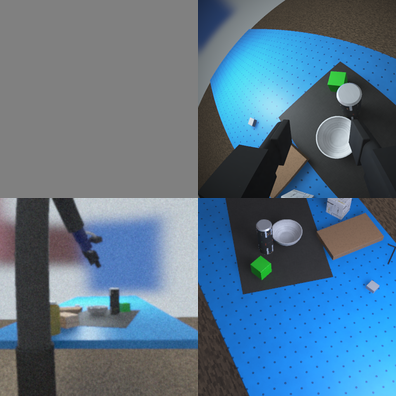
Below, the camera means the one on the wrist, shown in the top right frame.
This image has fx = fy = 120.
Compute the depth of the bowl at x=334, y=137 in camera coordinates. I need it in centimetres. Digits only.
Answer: 32.0
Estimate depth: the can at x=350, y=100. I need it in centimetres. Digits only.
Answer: 21.4
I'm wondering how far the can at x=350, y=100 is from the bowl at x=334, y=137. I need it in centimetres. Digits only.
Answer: 15.4
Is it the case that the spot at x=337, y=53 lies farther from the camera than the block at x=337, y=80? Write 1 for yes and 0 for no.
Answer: 1
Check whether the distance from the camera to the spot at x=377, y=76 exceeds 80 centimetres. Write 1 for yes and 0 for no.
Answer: 0
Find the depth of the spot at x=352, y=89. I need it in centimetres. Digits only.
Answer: 21.9
